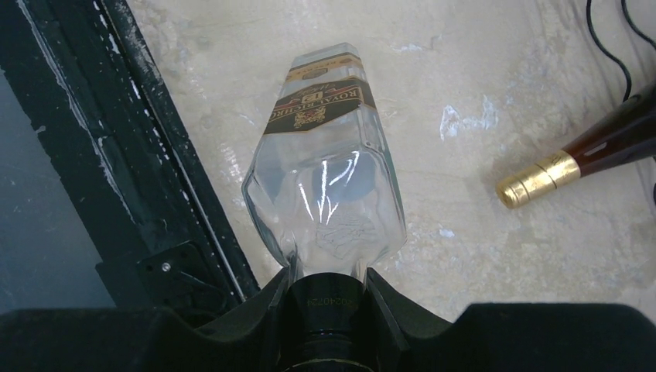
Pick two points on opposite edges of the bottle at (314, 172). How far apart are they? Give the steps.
Real span ≈ 6.4 cm
Edges: (243, 193), (388, 151)
Apparent span = √((388 − 243)² + (193 − 151)²) = 151 px
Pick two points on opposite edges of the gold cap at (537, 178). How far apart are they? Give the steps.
Real span ≈ 2.6 cm
Edges: (531, 166), (544, 193)
Apparent span = √((544 − 531)² + (193 − 166)²) = 30 px
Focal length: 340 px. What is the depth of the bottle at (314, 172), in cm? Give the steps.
Distance = focal length × real span / apparent span = 340 × 6.4 / 151 = 14.4 cm
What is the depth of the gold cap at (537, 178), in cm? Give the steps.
Distance = focal length × real span / apparent span = 340 × 2.6 / 30 = 29.5 cm
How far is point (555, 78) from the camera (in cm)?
32.1
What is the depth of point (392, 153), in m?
0.336
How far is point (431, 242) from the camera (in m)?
0.351
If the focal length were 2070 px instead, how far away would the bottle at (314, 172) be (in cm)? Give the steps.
Distance = focal length × real span / apparent span = 2070 × 6.4 / 151 = 87.7 cm
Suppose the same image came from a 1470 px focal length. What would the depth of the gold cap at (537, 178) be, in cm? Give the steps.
Distance = focal length × real span / apparent span = 1470 × 2.6 / 30 = 127.4 cm
